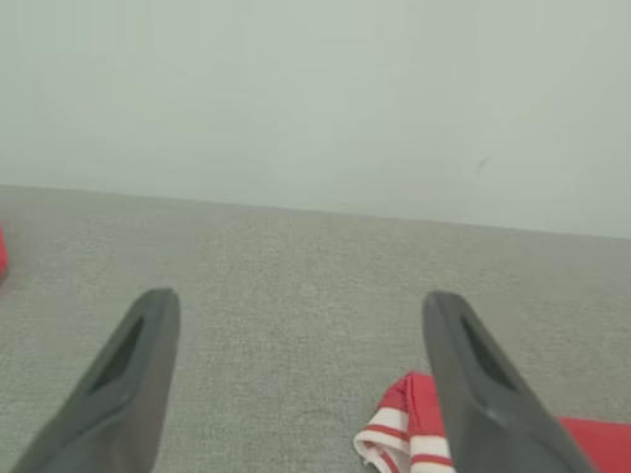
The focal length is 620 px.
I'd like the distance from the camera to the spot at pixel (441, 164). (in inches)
25.9 in
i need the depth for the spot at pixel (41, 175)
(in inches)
24.4 in
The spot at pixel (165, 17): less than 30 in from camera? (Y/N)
Y
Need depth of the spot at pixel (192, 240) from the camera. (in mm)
393 mm
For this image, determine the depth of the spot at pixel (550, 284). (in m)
0.398 m
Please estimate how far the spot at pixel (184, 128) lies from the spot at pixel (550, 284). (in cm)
37.9 cm
